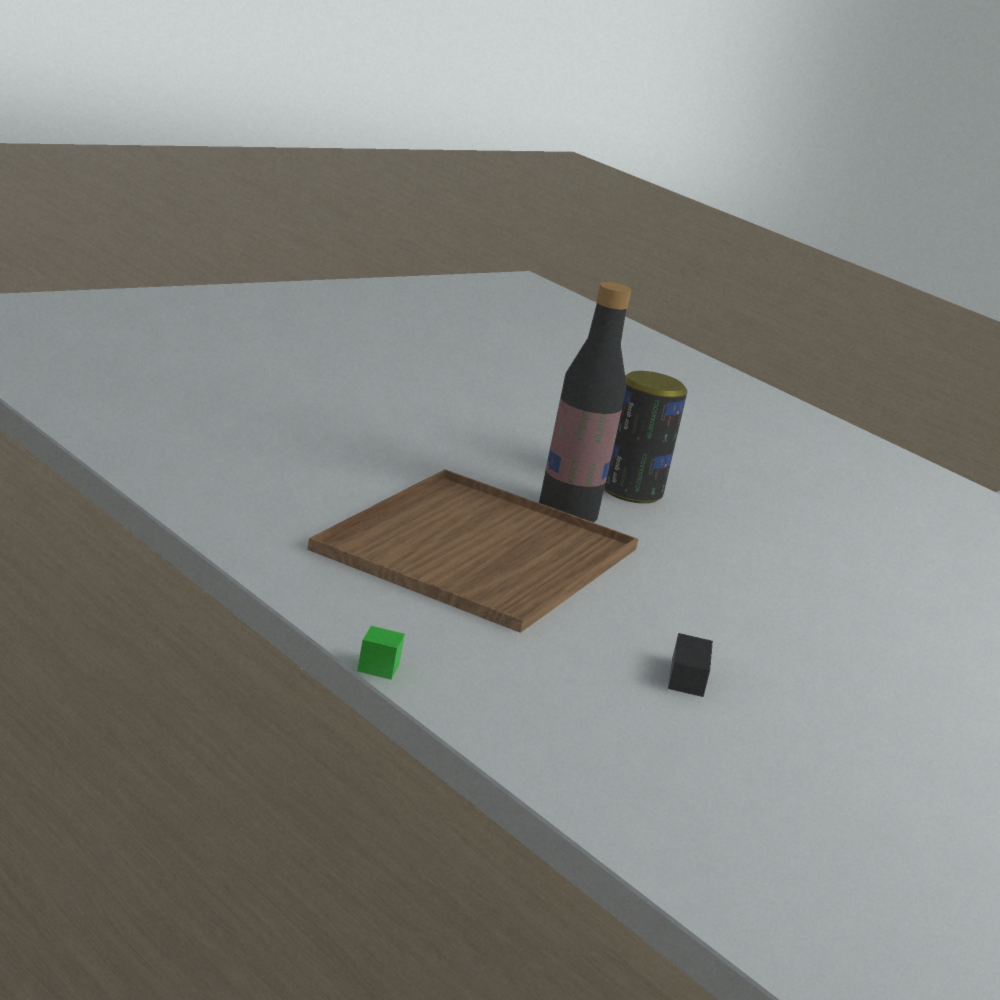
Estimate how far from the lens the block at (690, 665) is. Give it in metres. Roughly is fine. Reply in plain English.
The depth of the block at (690, 665) is 1.5 m.
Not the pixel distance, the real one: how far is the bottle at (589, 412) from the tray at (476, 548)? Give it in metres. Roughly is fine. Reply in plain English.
The bottle at (589, 412) and the tray at (476, 548) are 0.2 m apart.
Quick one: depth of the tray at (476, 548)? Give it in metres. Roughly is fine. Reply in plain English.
In this image, the depth of the tray at (476, 548) is roughly 1.7 m.
